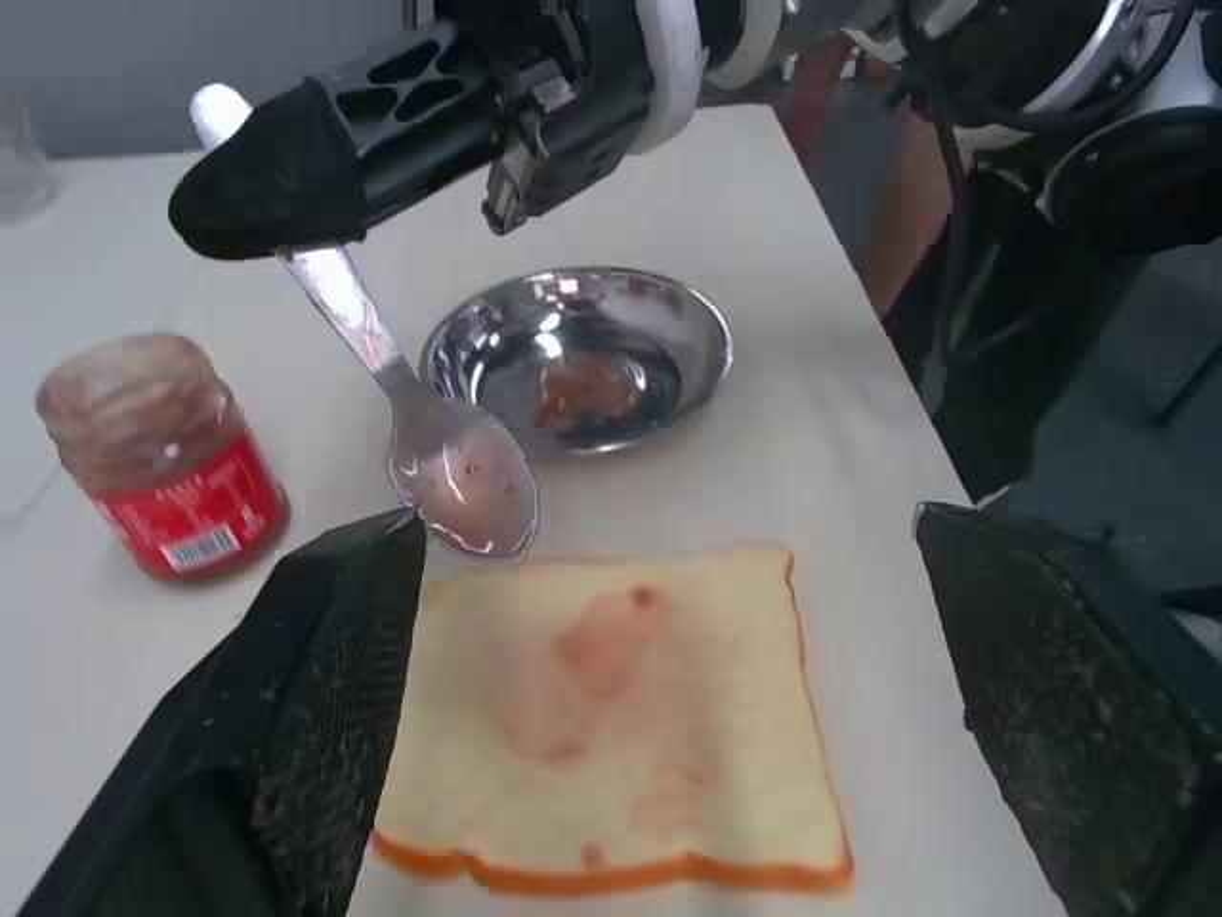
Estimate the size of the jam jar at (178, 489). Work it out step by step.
Physical size ≈ 8.8 cm
Edge pixels: (104, 345), (220, 571)
Apparent size = √((220 - 104)² + (571 - 345)²) = 254 px
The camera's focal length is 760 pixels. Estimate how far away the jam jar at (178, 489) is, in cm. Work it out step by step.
Depth = focal length · physical size / apparent size = 760 · 8.8 / 254 = 26.3 cm
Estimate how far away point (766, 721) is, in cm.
21.9
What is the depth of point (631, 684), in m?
0.231
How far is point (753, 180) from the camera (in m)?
0.510
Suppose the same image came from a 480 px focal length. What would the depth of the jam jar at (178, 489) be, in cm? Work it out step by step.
Depth = focal length · physical size / apparent size = 480 · 8.8 / 254 = 16.6 cm
